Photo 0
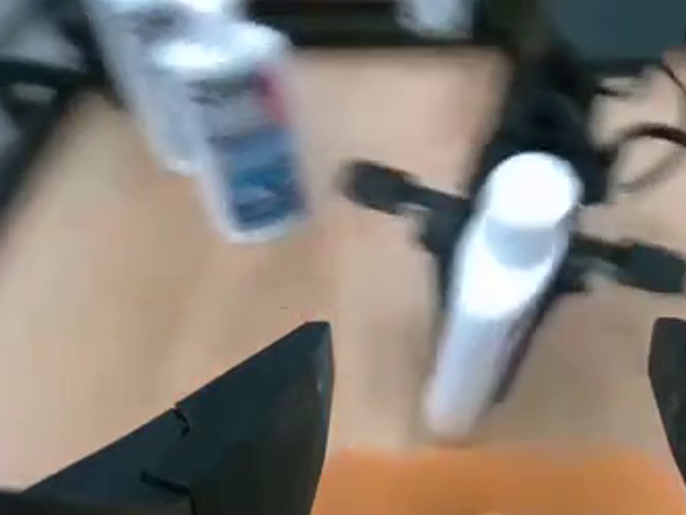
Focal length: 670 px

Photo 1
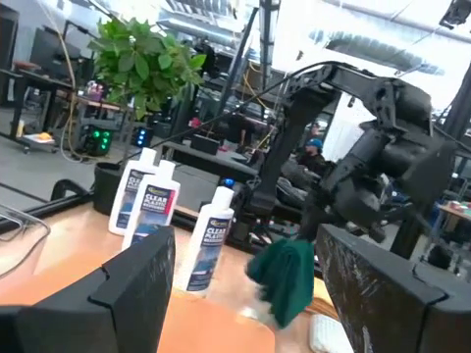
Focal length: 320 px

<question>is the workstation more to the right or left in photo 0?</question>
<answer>Left.</answer>
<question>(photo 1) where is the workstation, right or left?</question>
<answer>Left.</answer>
